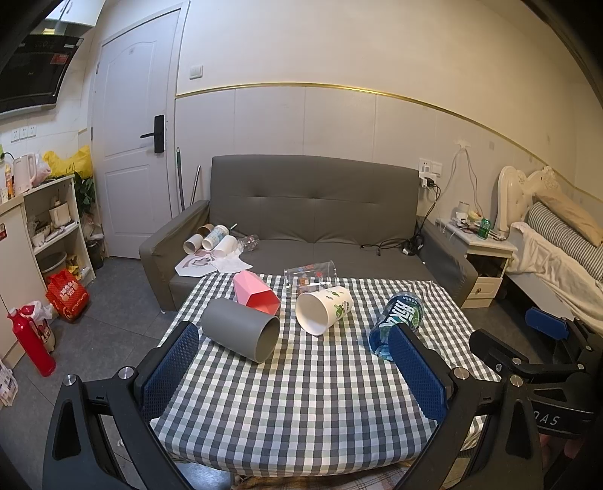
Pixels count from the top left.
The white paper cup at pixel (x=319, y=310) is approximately 6.1 cm in width.
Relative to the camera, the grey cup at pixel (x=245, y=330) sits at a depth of 28.7 cm.
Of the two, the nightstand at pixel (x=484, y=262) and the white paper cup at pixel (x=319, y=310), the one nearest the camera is the white paper cup.
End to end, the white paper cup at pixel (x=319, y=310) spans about 9.7 cm.
